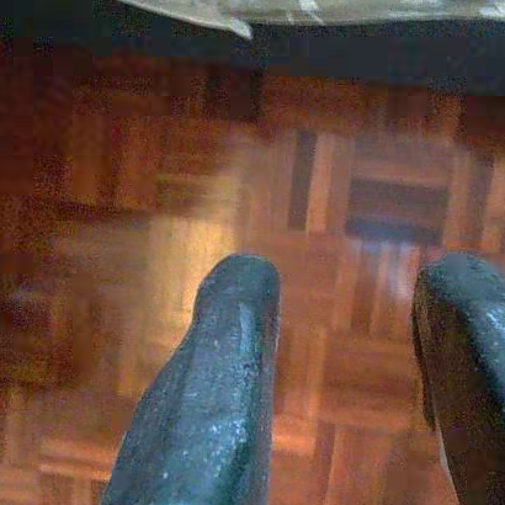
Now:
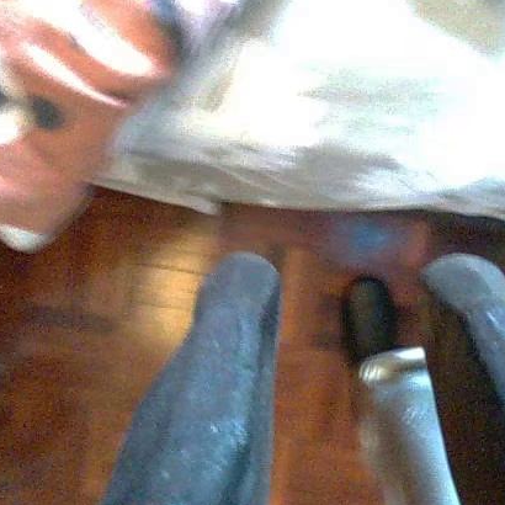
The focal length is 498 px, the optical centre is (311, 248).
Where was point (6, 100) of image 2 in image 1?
out of view
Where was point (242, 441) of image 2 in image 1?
on the gripper
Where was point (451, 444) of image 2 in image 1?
on the gripper
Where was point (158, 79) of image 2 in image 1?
out of view
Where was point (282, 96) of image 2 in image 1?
out of view
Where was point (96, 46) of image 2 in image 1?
out of view
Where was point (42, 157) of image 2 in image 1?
out of view
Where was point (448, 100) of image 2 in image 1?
out of view
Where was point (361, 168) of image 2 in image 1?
out of view
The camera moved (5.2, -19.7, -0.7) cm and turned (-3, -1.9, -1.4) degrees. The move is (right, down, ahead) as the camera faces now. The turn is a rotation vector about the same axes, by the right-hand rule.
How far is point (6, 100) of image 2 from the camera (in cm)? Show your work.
Match in image 1: out of view, so can't triangulate
Estimated depth ≈ 18.5 cm
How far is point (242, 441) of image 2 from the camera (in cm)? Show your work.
Match in image 1: it moves with the camera, so can't triangulate
Estimated depth ≈ 5.7 cm
